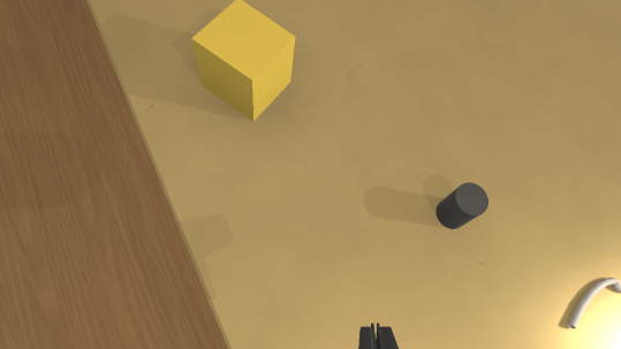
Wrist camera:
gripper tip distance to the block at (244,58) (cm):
18.6
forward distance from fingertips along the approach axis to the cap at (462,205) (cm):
13.5
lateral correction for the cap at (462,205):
right
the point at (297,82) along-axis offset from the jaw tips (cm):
20.6
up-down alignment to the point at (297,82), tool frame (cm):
6.4 up
